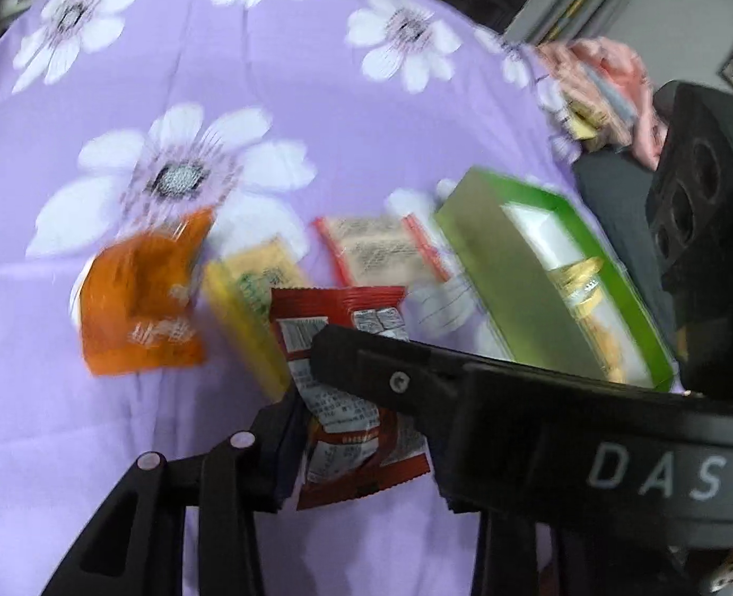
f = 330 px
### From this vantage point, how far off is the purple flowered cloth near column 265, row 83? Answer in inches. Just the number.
13.1

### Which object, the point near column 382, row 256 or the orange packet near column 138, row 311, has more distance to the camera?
point near column 382, row 256

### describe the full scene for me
A black gripper is holding a red snack packet over a purple cloth printed with big white flowers. Other packets, including an orange one and a yellow one, lie on the cloth, and an open green box on the right has a gold-coloured packet inside. Some crumpled fabric, partly pink, is in the background at the top right.

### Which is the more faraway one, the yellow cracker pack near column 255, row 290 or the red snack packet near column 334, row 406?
yellow cracker pack

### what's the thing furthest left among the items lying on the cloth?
an orange packet

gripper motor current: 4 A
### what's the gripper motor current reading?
4 A

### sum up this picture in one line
A wrist-camera view of a black gripper grasping a small snack packet above a flowery bedsheet-like cloth, with more packets and an open box nearby.

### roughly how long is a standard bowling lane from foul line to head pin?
It's about 18.3 metres, or 60 feet.

